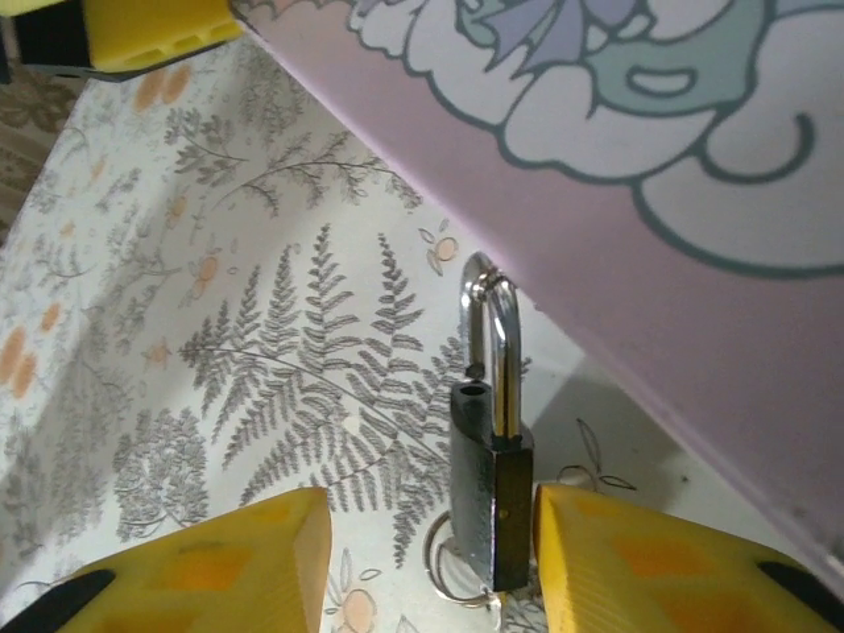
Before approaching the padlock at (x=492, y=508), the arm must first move 1.1 centimetres right and 0.1 centimetres up.
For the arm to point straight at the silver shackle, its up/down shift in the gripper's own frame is 2.9 centimetres up.
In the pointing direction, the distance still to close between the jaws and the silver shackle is 0.9 centimetres.
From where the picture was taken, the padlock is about 9.2 centimetres away.
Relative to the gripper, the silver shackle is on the right.
